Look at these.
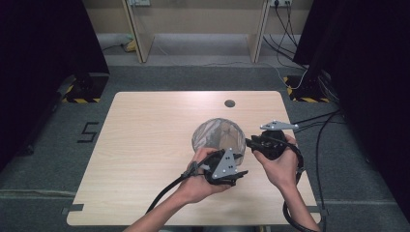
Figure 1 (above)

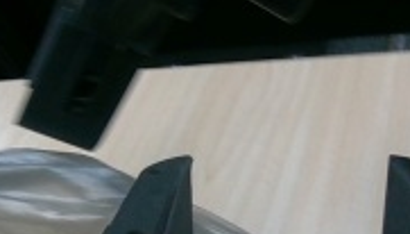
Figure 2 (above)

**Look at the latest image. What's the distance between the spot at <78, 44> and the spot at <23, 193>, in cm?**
6.0 centimeters

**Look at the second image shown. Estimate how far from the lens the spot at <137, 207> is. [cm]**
8.4 centimeters

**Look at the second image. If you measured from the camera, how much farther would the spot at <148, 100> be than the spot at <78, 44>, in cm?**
31.3 centimeters

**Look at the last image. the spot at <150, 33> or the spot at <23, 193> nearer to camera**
the spot at <150, 33>

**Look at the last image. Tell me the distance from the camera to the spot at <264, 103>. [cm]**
38.5 centimeters

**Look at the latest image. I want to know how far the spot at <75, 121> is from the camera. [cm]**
13.6 centimeters

